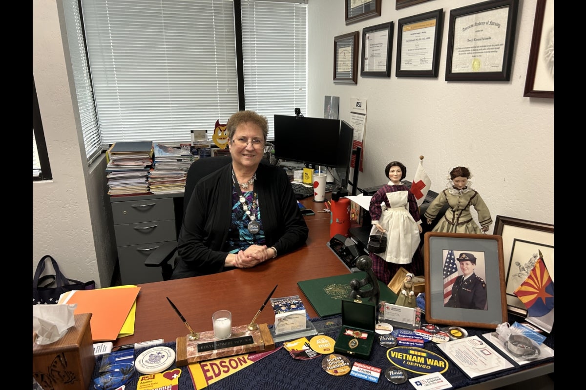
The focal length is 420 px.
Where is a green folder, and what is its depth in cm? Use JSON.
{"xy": [337, 291], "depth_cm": 146.2}
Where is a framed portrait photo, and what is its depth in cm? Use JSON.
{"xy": [465, 279], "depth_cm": 131.3}
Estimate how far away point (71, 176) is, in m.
2.238
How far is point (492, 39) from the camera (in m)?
1.475
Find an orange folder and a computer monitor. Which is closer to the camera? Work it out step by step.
Orange folder: pixel (105, 309), depth ≈ 135.4 cm
Computer monitor: pixel (315, 143), depth ≈ 263.9 cm
Comparison: 135.4 < 263.9
Answer: orange folder
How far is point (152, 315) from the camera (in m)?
1.348
